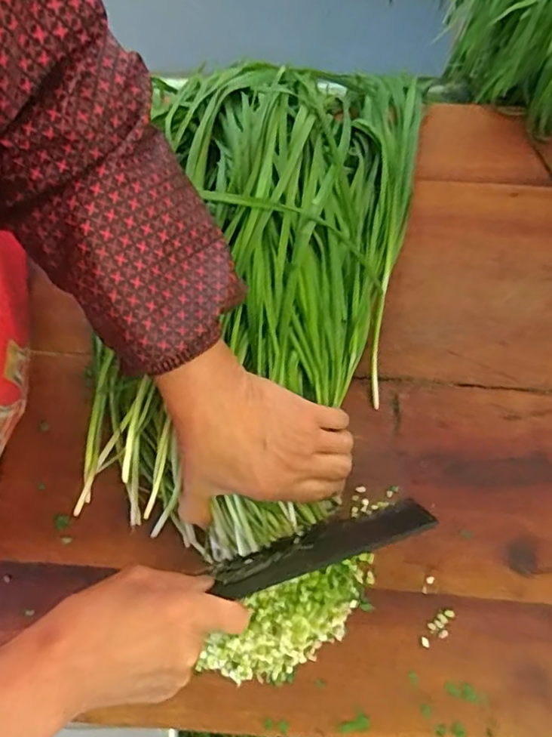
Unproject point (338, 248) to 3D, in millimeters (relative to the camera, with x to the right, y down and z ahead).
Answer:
(47, -91, 437)

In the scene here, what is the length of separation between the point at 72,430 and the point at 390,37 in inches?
38.07

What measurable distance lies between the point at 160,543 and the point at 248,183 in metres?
0.29

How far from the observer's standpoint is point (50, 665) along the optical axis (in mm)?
306

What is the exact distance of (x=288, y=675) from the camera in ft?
1.42

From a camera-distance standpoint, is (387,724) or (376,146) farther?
(376,146)

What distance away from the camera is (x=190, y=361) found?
360 millimetres

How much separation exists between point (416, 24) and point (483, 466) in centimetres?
90.3

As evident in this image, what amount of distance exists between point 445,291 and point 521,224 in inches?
3.54

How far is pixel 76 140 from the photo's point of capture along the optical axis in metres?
0.29

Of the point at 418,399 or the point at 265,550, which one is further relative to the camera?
the point at 418,399

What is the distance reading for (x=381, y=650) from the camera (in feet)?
1.43

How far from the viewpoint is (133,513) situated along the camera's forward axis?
457 millimetres

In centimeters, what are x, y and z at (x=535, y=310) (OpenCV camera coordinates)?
(22.0, -4.9, 48.6)

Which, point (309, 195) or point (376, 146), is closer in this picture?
point (309, 195)

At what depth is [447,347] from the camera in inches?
19.17

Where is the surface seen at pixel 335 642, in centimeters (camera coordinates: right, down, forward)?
(4.5, 20.8, 43.7)

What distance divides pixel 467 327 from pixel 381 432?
0.12m

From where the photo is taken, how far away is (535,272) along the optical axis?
49.0cm

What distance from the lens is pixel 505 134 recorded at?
0.51m

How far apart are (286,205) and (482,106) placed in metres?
0.23
